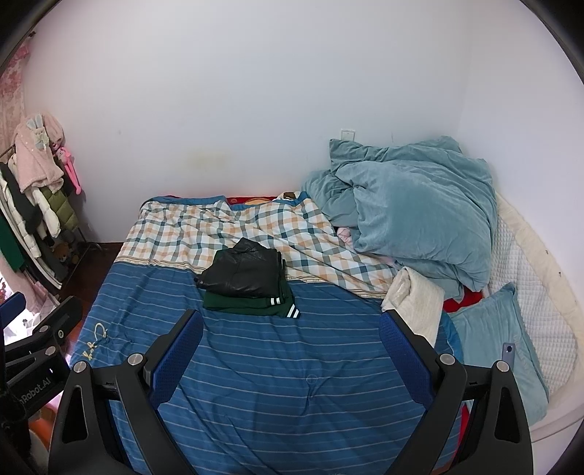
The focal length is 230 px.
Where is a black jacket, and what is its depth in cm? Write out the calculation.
Position in the image: (243, 272)
Opposite edges: (211, 265), (280, 269)
Span in the image = sqrt((280 - 211)^2 + (269 - 265)^2) = 69 px
Real span ≈ 29.9 cm
Distance = focal length * real span / span in the image = 230 * 29.9 / 69 = 99.7 cm
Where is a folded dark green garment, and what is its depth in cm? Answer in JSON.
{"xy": [252, 305], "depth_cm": 92.1}
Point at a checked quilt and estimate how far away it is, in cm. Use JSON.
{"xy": [234, 227], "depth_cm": 114.7}
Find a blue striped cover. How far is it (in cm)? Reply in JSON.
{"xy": [292, 384], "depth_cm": 70.6}
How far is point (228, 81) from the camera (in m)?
0.948
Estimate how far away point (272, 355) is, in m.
0.790
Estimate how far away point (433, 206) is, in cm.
82.3
